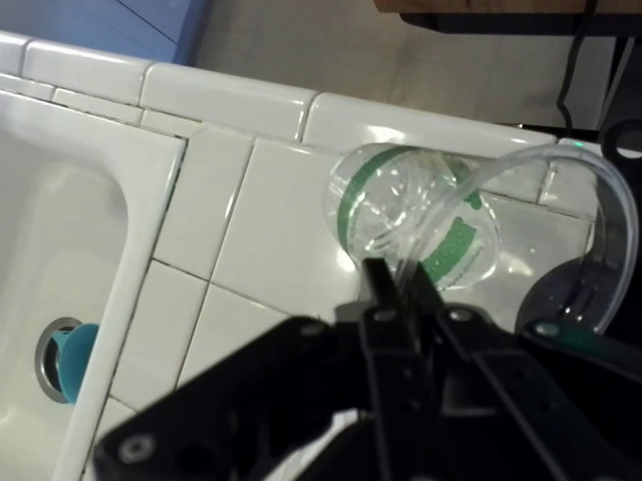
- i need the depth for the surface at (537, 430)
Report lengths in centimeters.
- Roughly 8.4 centimeters.
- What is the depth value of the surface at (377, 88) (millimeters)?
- Depth: 1348 millimeters.
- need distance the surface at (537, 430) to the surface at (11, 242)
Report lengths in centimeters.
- About 76.9 centimeters, straight-line.
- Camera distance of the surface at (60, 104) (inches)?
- I'd estimate 18.2 inches.
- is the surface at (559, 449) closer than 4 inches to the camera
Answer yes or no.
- yes
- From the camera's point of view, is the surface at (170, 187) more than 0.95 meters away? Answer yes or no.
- no
